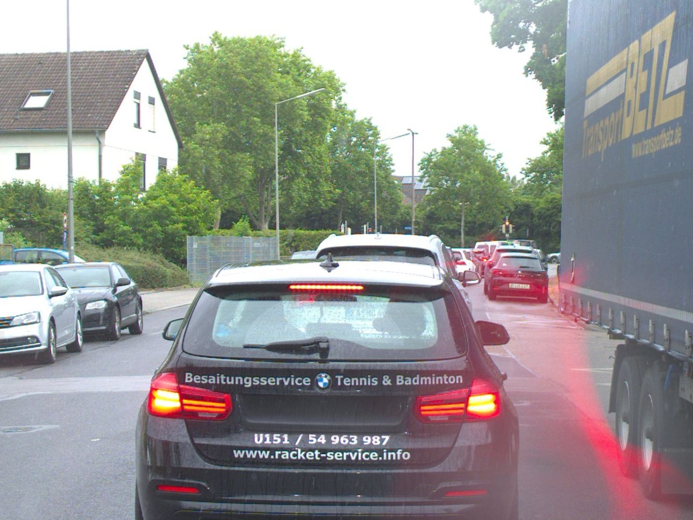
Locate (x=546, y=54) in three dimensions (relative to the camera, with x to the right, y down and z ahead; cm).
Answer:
(470, -479, 3969)

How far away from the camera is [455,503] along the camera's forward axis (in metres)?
6.95

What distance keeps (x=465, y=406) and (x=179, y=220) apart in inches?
2294

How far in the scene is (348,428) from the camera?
7.10 meters

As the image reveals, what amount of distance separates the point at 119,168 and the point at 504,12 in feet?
103

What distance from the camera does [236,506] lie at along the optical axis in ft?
22.9

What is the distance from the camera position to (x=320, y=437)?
7034 millimetres

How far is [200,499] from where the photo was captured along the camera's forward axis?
7020mm

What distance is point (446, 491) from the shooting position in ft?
23.1

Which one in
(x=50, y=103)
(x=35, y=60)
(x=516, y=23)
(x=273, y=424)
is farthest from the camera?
(x=35, y=60)

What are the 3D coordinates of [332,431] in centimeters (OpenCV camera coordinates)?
(-6, 71, 704)

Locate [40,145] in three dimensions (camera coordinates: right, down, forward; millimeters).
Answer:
(-12719, -4723, 69899)

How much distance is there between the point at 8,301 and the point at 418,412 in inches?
666

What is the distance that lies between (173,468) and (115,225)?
196ft

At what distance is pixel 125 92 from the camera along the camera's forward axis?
71.5 meters

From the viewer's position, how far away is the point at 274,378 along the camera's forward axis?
23.1ft

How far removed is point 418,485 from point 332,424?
44cm

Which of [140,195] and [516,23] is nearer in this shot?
[516,23]

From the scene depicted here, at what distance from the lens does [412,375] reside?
23.4 ft

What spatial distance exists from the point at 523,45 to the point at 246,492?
35.1 meters

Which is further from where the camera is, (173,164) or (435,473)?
(173,164)

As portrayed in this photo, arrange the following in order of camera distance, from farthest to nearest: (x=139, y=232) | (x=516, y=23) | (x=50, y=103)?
(x=50, y=103) → (x=139, y=232) → (x=516, y=23)
